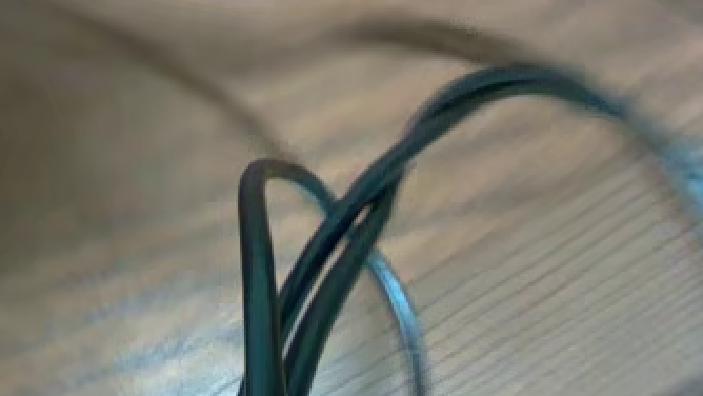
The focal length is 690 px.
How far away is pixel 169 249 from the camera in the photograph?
0.18 metres

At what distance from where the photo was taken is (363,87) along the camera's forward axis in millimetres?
201

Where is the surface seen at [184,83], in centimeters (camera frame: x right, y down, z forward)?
(-4.6, -3.1, 18.2)

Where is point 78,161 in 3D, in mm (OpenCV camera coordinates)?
(-71, -10, 170)

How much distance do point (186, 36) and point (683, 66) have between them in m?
0.16

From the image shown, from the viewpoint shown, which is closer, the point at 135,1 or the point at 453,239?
the point at 135,1

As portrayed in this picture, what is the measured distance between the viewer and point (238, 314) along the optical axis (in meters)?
0.18

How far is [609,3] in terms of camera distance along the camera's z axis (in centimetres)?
23.5

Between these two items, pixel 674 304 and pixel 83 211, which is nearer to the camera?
pixel 83 211

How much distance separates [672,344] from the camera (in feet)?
0.76

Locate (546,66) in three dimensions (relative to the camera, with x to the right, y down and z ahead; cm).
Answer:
(5.9, -4.0, 22.4)

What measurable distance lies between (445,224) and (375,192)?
0.02 m

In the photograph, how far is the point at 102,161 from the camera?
0.17 meters

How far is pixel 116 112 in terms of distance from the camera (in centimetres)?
17.5

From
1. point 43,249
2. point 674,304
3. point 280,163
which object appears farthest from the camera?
point 674,304

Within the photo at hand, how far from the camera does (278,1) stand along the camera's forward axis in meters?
0.20

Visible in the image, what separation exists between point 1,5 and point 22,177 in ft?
0.15

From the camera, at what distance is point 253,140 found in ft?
0.62

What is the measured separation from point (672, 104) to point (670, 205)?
0.03 m

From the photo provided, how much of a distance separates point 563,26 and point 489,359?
106mm

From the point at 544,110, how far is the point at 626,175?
35mm

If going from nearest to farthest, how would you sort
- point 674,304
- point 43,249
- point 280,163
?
point 43,249 < point 280,163 < point 674,304

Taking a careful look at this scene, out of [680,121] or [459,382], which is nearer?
[459,382]
